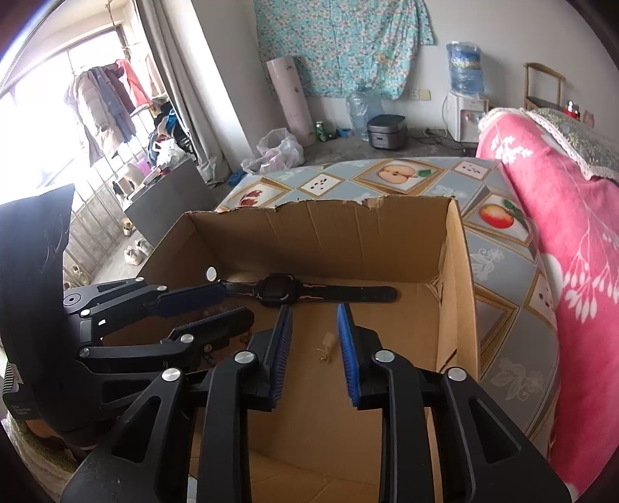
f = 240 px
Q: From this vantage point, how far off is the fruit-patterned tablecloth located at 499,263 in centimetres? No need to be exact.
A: Roughly 22 centimetres.
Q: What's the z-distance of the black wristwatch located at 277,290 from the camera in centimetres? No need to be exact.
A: About 27 centimetres.
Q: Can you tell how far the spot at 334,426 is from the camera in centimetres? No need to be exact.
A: The spot at 334,426 sits about 16 centimetres away.
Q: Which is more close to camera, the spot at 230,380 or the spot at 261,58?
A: The spot at 230,380, by the look of it.
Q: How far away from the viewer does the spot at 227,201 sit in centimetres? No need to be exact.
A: Roughly 49 centimetres from the viewpoint.
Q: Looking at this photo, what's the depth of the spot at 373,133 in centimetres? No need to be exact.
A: 136 centimetres from the camera.
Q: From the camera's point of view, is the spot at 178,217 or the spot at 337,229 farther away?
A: It would be the spot at 178,217.
